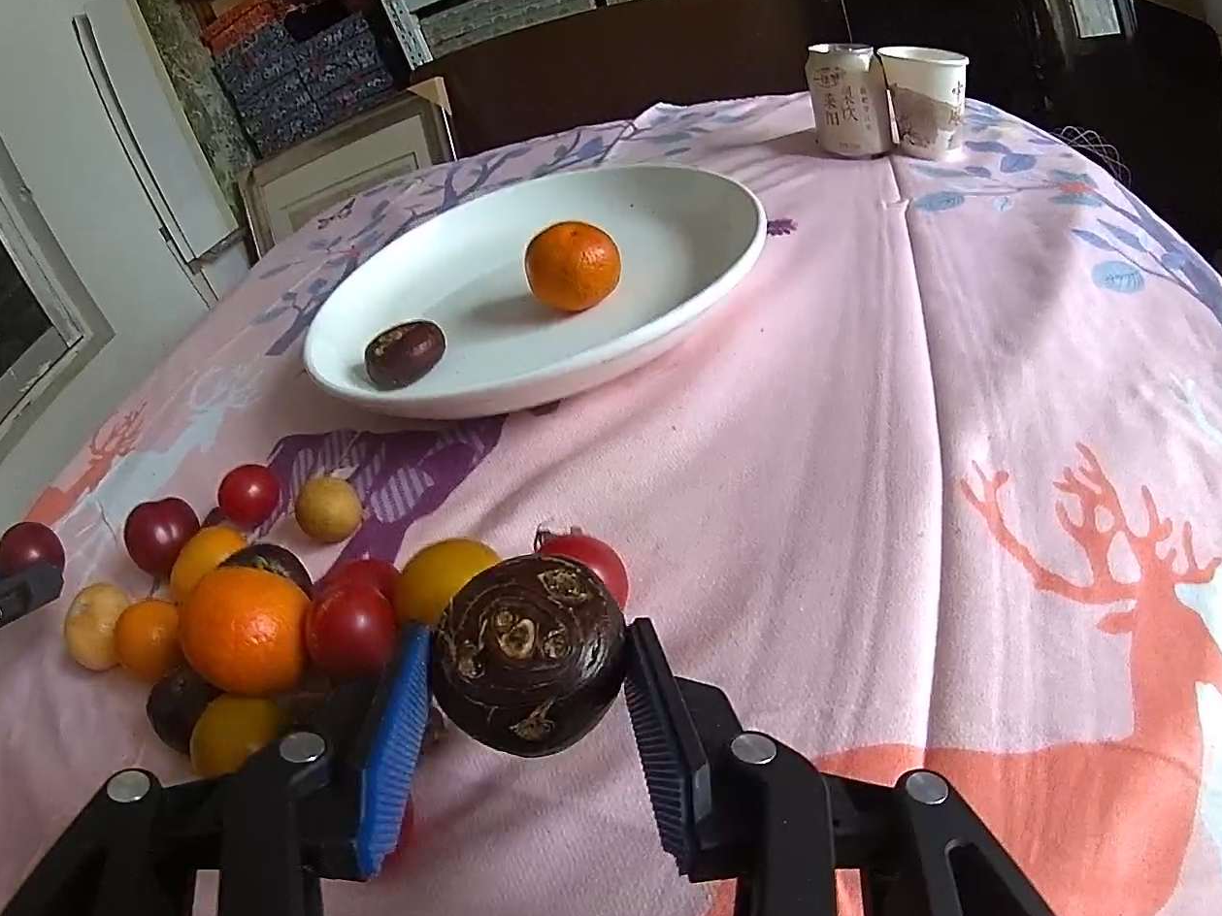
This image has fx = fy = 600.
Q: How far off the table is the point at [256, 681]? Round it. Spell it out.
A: Three centimetres.
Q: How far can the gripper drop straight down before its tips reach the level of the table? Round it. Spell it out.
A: Three centimetres.
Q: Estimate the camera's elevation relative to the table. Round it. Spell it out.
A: Fourteen centimetres.
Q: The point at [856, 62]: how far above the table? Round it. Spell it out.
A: Eight centimetres.
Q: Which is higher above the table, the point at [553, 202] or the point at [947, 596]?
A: The point at [553, 202].
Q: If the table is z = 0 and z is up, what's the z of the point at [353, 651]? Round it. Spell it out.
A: Three centimetres.
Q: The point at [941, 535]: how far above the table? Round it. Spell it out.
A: Zero centimetres.
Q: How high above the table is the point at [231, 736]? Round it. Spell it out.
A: Three centimetres.
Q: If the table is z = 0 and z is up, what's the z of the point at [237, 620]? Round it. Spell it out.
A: Five centimetres.
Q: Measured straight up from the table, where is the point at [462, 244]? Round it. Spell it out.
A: Two centimetres.
